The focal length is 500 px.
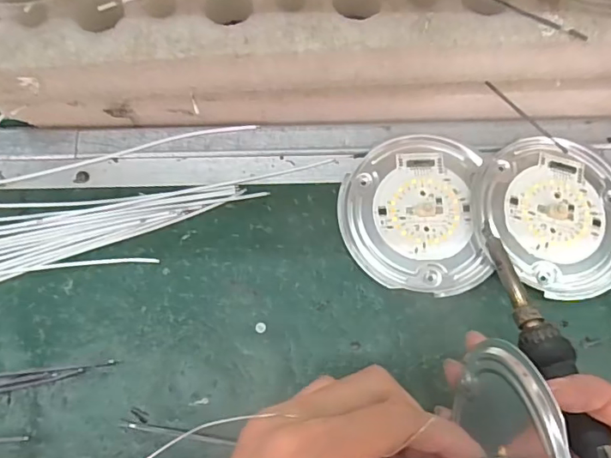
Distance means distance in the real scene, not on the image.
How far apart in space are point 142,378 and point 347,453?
158 mm

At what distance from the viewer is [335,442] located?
17.3 centimetres

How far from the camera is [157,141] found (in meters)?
0.33

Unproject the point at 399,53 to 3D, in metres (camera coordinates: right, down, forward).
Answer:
(0.051, -0.094, 0.268)

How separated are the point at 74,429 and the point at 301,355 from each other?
0.13m

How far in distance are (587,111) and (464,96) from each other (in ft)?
0.29

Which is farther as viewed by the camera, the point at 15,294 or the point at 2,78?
the point at 15,294

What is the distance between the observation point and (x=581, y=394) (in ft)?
0.65

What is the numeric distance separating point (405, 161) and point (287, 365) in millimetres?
148

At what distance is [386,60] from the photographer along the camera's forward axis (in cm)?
27.2

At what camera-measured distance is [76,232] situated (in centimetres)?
31.5

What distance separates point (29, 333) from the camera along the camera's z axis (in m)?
0.29

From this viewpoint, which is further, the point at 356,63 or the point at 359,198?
the point at 359,198

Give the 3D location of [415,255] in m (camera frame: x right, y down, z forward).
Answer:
(0.068, 0.016, 0.306)

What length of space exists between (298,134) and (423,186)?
8.9 centimetres

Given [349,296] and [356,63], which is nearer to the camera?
[356,63]

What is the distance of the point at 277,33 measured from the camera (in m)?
0.26

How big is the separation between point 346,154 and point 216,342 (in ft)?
0.47

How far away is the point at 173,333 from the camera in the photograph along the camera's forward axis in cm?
29.6

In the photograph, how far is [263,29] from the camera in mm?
263

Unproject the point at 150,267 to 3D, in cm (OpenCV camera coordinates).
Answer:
(-9.6, 2.4, 31.0)
